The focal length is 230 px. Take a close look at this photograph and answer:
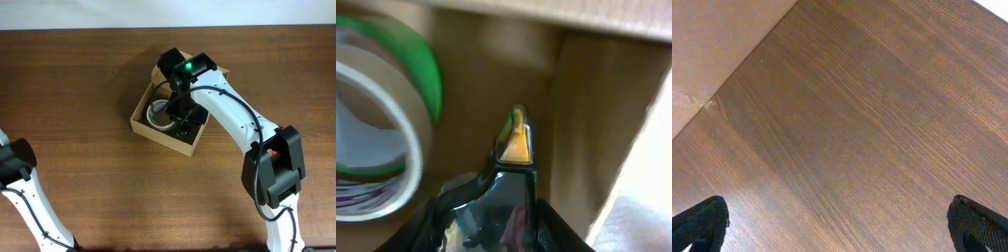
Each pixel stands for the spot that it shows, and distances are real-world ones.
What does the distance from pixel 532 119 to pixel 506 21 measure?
73 millimetres

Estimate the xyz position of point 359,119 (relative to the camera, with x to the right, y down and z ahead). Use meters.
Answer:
(-0.113, -0.005, 0.169)

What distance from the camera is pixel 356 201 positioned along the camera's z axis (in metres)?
0.124

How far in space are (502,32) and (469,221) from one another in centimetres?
12.0

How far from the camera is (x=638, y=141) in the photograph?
0.078 m

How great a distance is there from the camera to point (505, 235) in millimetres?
78

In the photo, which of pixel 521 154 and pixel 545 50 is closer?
pixel 521 154

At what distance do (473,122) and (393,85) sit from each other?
86mm

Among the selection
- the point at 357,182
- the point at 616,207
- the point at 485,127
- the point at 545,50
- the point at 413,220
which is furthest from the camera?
the point at 616,207

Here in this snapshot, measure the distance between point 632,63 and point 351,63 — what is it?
0.348ft

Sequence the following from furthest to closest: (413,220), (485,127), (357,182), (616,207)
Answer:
1. (616,207)
2. (485,127)
3. (357,182)
4. (413,220)

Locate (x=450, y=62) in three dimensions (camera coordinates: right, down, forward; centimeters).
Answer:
(-3.8, -4.5, 15.6)

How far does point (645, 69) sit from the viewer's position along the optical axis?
0.252 ft

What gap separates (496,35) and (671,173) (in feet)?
0.635

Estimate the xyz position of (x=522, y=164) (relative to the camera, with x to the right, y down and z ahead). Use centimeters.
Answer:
(0.6, 1.3, 7.5)

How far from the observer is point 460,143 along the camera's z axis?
0.184 metres

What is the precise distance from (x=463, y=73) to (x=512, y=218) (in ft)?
0.369

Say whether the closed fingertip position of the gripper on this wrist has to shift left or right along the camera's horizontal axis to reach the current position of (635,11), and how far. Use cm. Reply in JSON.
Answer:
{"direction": "right", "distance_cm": 4.1}

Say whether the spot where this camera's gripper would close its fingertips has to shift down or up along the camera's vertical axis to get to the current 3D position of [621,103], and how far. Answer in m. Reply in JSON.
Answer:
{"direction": "up", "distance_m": 0.043}

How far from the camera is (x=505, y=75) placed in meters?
0.163

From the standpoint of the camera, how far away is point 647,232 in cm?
24.4

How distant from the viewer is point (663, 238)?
0.818ft

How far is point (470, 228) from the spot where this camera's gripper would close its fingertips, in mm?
17

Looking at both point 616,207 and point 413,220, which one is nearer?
point 413,220

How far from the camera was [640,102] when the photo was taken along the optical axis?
0.078m

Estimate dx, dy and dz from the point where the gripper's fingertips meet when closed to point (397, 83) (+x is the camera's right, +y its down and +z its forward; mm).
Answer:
(-41, -54, 5)

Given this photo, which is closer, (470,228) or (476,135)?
(470,228)
